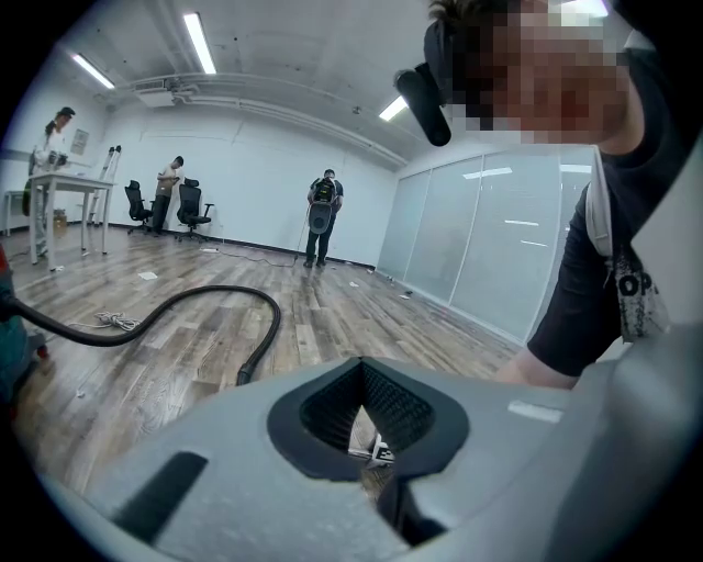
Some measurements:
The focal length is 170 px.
Q1. Estimate how far from the lens the point at (232, 223) is. Round it. Reply in plain English.
A1. About 2.7 metres from the camera.

Q2. Relative to the camera, is the point at (353, 226) nearer than the point at (431, 279)?
A2. No.

Q3. Need depth of the point at (466, 234) from the camera. Round it. Reply in plain English.
A3. I'd say 2.1 metres.

Q4. The point at (425, 221) or the point at (397, 154): which one is nearer the camera? Reply in plain English.
A4. The point at (425, 221), it seems.

Q5. Estimate the distance that separates the point at (353, 226) and the point at (431, 279). Round it. Reply in plain English.
A5. Approximately 2.1 metres.

Q6. How far is the point at (425, 288) from me, looking through this camera? Round it. Reply in plain English.
A6. 2.6 metres.

